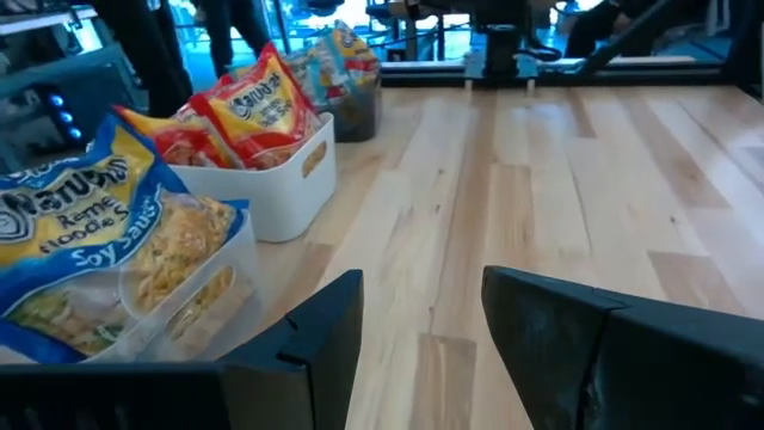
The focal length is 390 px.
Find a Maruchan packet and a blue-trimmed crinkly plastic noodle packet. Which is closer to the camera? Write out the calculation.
Maruchan packet: pixel (260, 114), depth ~ 34.0 cm
Blue-trimmed crinkly plastic noodle packet: pixel (110, 233), depth ~ 20.3 cm
Comparison: 20.3 < 34.0
Closer: blue-trimmed crinkly plastic noodle packet
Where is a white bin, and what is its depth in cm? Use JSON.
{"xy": [288, 190], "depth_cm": 33.7}
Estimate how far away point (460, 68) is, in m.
0.741
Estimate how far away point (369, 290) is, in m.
0.307
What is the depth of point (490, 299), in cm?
9.7
